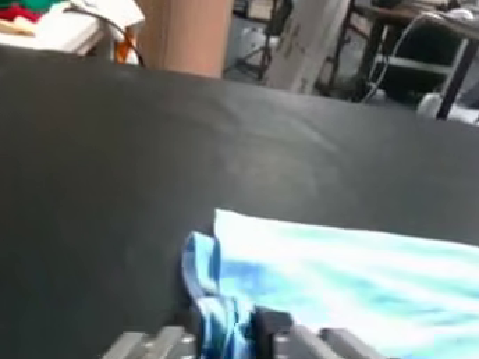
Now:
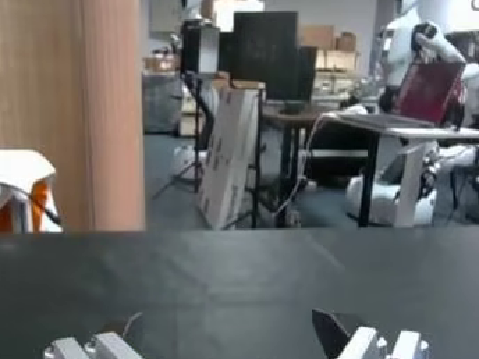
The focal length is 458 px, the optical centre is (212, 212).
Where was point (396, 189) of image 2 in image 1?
[477, 113]
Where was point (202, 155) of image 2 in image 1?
[273, 40]
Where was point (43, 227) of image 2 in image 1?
hidden
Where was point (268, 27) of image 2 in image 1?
out of view
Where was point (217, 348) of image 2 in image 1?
[353, 203]
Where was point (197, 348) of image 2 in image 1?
[332, 199]
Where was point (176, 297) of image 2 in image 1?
[303, 150]
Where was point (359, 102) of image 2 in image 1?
[462, 7]
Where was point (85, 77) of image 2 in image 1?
out of view
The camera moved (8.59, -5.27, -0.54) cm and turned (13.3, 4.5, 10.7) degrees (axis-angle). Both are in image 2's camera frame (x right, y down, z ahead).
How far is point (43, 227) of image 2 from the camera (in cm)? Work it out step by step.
Match in image 1: hidden, so can't triangulate
Depth by eye ≈ 117.7 cm
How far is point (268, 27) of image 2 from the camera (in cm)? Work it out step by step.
Match in image 1: out of view, so can't triangulate
Depth by eye ≈ 213.5 cm
